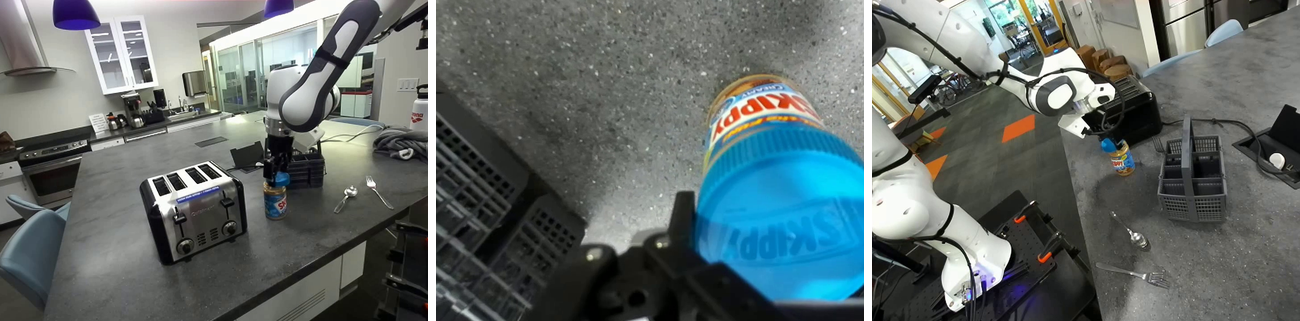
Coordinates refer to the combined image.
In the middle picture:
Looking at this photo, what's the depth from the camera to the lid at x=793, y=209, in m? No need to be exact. The camera is 0.14 meters from the lid at x=793, y=209.
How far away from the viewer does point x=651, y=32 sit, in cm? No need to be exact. Estimated at 26 centimeters.
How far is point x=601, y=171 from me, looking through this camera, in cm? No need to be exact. 31 centimeters, roughly.
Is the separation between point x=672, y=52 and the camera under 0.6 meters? yes
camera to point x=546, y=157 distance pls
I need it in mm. Approximately 314 millimeters.
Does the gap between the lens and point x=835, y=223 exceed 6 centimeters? yes
